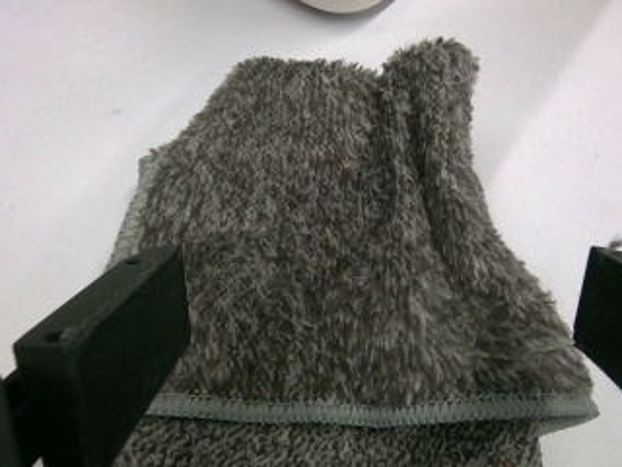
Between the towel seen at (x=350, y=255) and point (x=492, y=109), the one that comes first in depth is the towel seen at (x=350, y=255).
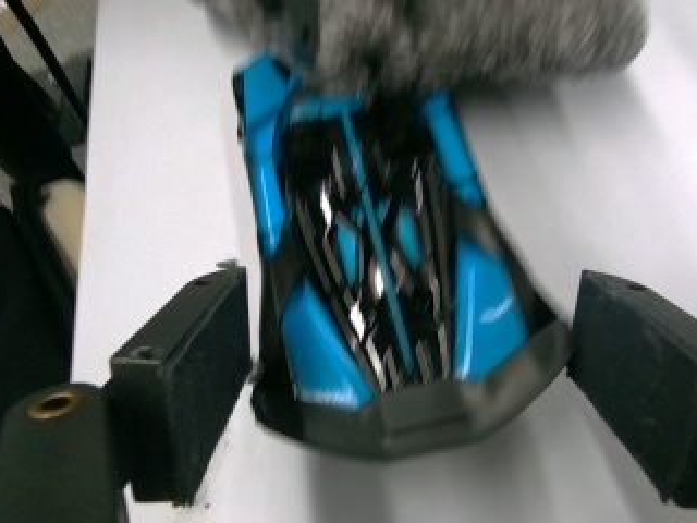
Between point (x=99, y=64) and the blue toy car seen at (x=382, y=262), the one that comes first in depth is the blue toy car seen at (x=382, y=262).
